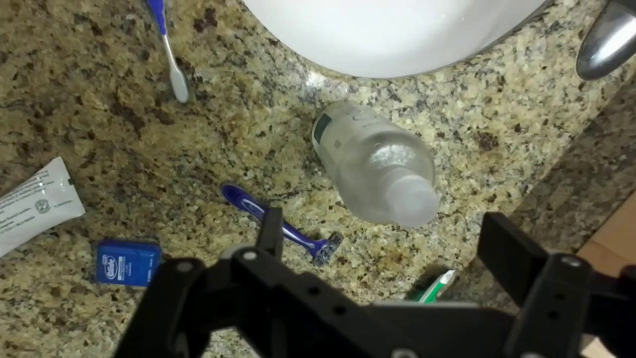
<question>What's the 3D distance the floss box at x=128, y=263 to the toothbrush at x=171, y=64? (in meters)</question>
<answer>0.176 m</answer>
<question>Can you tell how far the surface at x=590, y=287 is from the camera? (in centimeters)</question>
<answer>10.1 cm</answer>
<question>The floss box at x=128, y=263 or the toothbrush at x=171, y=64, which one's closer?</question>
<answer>The toothbrush</answer>
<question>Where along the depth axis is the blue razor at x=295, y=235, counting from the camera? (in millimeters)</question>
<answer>332 mm</answer>
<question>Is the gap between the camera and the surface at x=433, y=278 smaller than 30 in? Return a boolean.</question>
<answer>True</answer>
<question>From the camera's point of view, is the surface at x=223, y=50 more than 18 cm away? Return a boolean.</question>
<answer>True</answer>
